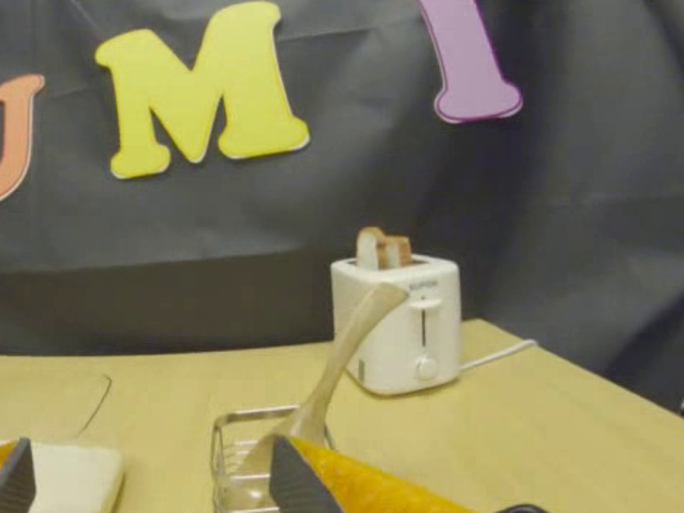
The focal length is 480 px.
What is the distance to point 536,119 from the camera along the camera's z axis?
0.731 m

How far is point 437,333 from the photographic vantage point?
55.4cm

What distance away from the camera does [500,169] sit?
74.7 cm

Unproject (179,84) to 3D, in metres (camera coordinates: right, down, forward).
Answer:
(-0.255, -0.340, 0.752)

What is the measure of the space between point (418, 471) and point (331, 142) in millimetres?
541

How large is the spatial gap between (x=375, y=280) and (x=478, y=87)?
1.345 ft

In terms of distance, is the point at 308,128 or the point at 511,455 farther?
the point at 308,128

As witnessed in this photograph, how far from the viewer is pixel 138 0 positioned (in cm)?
75.2

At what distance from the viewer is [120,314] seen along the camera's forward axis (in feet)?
2.562

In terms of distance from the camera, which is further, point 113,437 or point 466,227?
point 466,227

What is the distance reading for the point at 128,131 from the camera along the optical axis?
760 millimetres

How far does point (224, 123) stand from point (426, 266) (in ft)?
1.375

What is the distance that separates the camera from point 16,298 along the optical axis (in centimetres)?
77.3

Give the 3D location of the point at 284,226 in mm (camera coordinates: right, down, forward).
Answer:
(-88, -54, 756)

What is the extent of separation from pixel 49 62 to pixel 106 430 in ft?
2.678

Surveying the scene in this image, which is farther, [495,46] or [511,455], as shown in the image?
[495,46]

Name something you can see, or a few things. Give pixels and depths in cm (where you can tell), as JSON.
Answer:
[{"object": "wire chopstick holder", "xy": [254, 491]}, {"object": "wooden spoon", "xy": [331, 377]}, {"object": "white toaster", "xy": [409, 323], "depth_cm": 54.1}]

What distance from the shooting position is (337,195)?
2.451 ft
